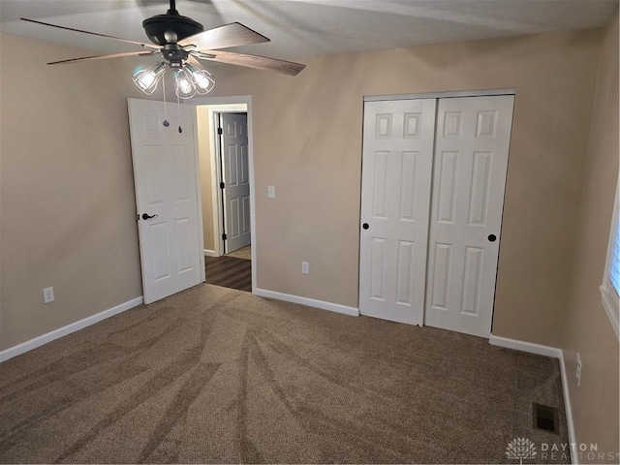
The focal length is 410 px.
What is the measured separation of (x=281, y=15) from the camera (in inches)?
95.2

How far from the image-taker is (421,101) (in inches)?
129

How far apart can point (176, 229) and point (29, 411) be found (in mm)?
2196

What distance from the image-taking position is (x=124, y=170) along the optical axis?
3834 millimetres

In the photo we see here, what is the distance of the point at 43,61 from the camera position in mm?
3078

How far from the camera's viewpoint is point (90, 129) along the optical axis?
137 inches

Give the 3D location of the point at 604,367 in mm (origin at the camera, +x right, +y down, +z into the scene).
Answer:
(1221, 559, 1678)

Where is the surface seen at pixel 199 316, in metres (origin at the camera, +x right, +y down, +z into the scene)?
(-1.05, 0.80, 3.85)

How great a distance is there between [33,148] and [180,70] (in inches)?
71.0

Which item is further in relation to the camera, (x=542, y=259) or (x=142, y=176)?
(x=142, y=176)

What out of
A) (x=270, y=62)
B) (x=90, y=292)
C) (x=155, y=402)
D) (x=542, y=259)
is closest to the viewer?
(x=270, y=62)

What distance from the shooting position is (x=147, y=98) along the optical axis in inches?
158

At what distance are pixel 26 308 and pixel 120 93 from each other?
2002mm

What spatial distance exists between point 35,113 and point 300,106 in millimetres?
2131

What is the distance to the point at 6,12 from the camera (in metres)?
2.38

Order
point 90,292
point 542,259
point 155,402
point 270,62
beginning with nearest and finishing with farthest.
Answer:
point 270,62 < point 155,402 < point 542,259 < point 90,292

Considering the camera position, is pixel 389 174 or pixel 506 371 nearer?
pixel 506 371

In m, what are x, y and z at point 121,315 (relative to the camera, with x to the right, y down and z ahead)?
(-1.79, 0.79, 3.86)

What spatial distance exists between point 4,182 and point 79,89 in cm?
98

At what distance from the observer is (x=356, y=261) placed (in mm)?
3814

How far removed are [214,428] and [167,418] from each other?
32cm

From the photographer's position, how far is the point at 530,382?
2.78m
